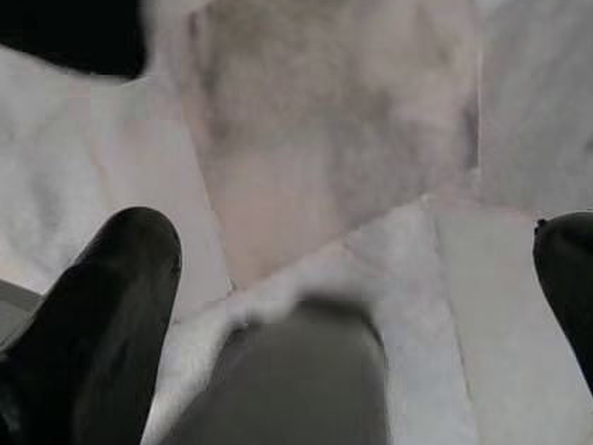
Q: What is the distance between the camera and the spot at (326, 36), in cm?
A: Roughly 63.2 cm.
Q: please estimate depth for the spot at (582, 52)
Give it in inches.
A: Roughly 23.6 in.
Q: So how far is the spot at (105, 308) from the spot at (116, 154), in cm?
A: Roughly 63.8 cm.
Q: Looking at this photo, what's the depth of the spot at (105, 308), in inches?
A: Roughly 2.7 in.
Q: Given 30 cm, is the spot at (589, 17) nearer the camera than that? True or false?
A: False.
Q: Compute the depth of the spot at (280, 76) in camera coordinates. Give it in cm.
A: Roughly 64.0 cm.
